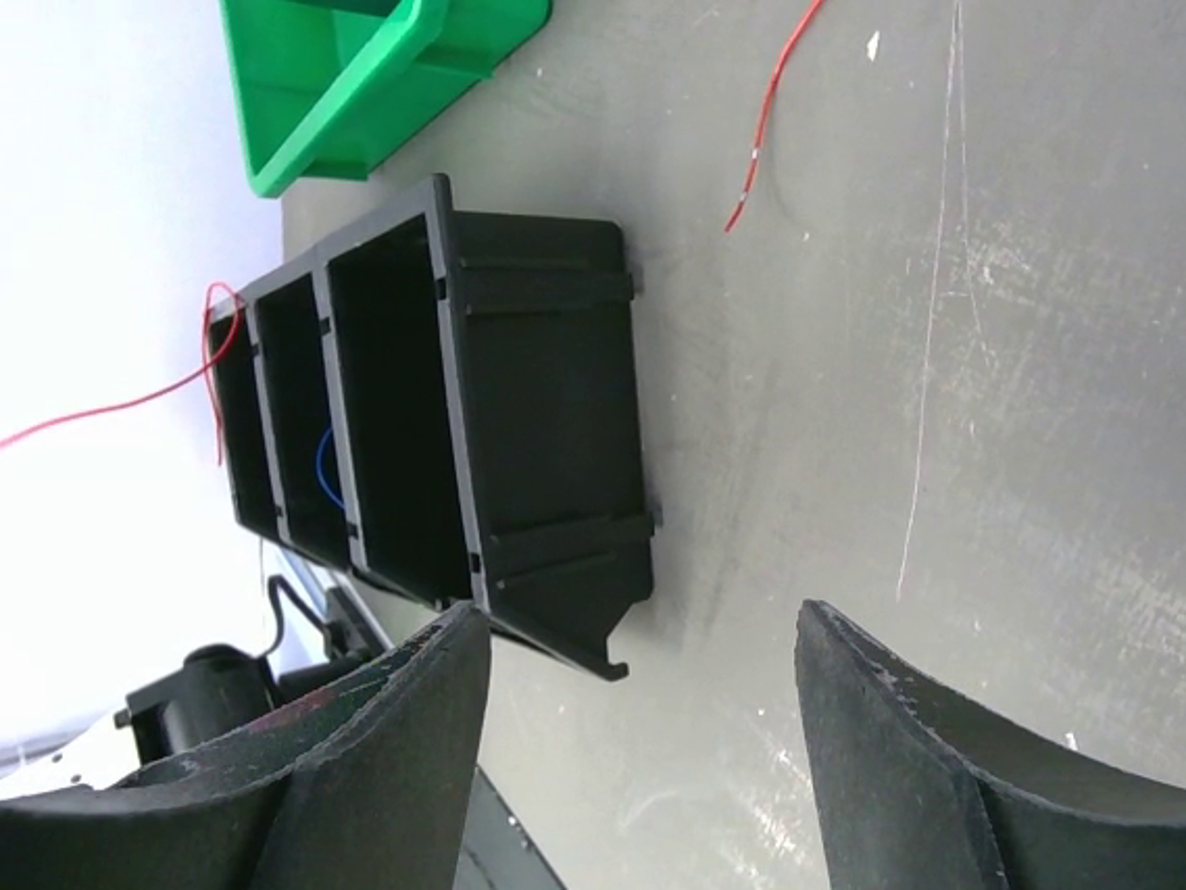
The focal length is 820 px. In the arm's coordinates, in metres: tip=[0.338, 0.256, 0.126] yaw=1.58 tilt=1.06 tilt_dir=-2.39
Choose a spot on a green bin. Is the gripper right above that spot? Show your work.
Green bin: pixel (392, 82)
Going straight down, the gripper lands at: (962, 539)
Offset right in the image ≈ -0.239 m
Offset up in the image ≈ 0.162 m
Image right, in the arm's axes = (cos(yaw), sin(yaw)) = (cos(1.58), sin(1.58)) = (-0.009, 1.000)
Image up, in the arm's axes = (-sin(yaw), cos(yaw)) = (-1.000, -0.009)
Move = offset right · image right + offset up · image up = -0.239 · (-0.009, 1.000) + 0.162 · (-1.000, -0.009) = (-0.160, -0.240) m
Goal = tip + move = (0.338, 0.256) + (-0.160, -0.240) = (0.178, 0.016) m
Length of the move = √((-0.160)² + (-0.240)²) = 0.288 m
Lined up (within 0.02 m)? 0.288 ≥ 0.02, so no
